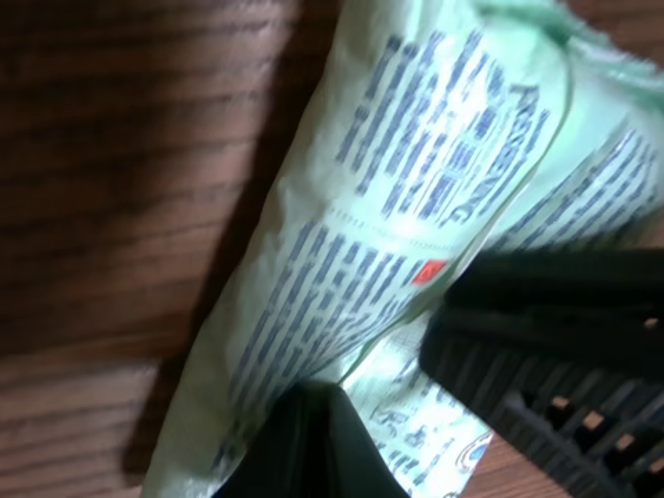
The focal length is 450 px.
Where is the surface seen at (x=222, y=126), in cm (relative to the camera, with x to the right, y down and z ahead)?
(-1.9, -2.1, 7.7)

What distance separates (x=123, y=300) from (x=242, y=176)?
1.28 inches

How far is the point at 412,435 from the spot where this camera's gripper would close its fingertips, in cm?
2.5

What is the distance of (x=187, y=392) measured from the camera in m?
0.088

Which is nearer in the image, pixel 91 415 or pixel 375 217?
pixel 375 217

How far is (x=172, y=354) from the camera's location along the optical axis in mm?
91

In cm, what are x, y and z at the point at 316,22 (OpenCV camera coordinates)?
(-0.3, -3.8, 7.6)

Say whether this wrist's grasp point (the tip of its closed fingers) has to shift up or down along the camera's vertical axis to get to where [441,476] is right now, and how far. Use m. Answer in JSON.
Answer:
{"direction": "down", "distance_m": 0.021}

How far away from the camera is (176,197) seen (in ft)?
0.259

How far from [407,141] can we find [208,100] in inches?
1.36

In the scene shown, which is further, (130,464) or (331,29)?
(130,464)

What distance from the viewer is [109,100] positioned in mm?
69

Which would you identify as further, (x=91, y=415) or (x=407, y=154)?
(x=91, y=415)

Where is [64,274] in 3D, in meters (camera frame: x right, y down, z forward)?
(-0.047, 0.005, 0.077)

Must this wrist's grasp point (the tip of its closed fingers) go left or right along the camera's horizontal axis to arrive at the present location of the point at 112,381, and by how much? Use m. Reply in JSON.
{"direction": "left", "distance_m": 0.039}

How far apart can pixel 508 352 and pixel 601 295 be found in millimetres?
18

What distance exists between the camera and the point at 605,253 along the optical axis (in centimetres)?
7.1

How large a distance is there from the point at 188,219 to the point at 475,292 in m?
0.053

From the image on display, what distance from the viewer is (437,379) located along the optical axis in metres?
0.085

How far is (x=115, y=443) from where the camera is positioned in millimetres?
95

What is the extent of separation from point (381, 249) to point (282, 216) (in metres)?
0.016

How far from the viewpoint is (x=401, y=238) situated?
7.0 cm

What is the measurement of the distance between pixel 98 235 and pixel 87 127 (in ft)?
0.061

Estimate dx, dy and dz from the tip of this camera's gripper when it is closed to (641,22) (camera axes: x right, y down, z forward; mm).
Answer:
(73, -84, 6)

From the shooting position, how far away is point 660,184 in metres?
0.083
